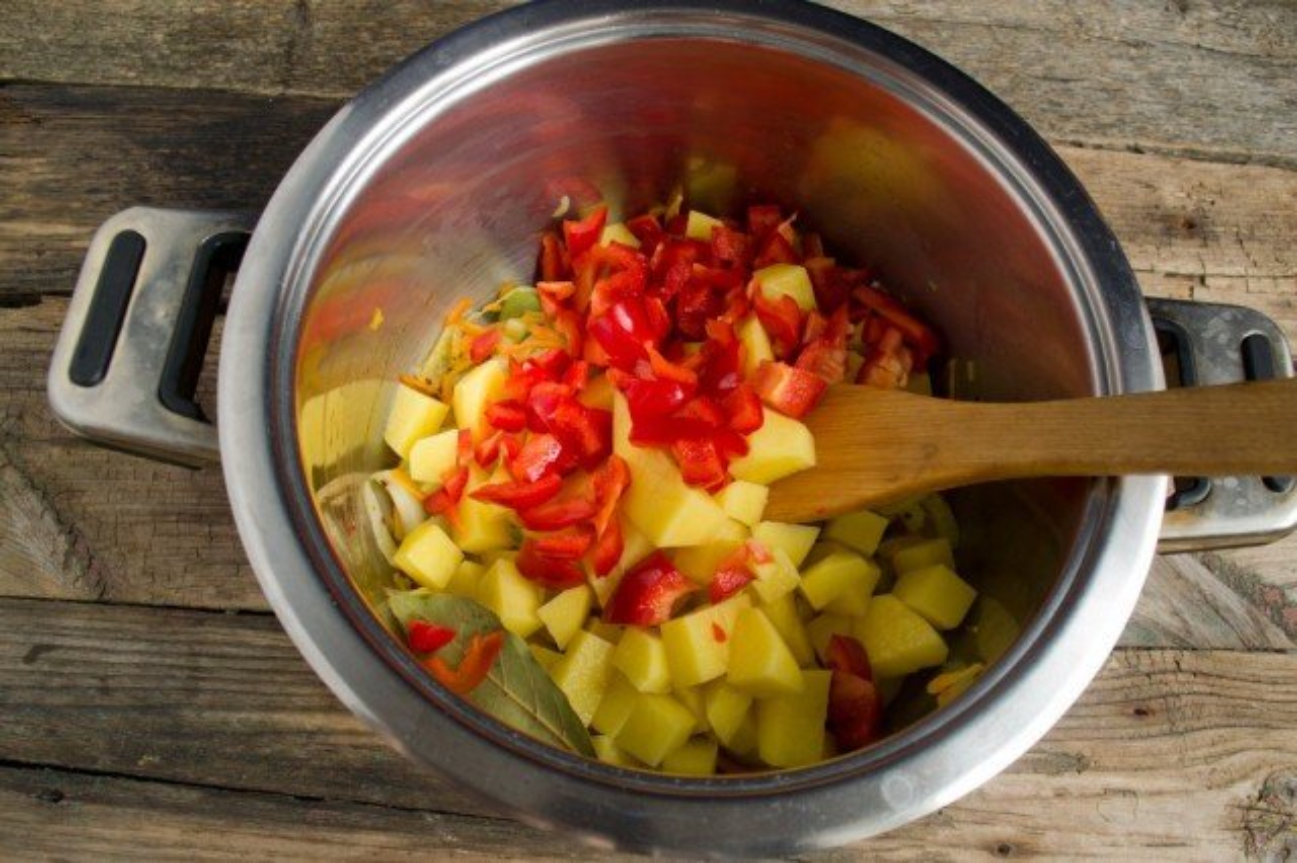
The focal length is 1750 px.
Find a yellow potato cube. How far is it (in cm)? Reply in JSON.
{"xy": [795, 724], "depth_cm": 44.3}
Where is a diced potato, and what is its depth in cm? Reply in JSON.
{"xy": [661, 493], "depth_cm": 45.1}
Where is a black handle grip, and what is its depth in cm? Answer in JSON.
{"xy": [197, 321], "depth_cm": 41.9}
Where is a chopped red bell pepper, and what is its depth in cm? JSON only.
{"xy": [647, 592], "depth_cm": 45.0}
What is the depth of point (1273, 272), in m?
0.548
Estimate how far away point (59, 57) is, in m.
0.555
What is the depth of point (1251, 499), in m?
0.425
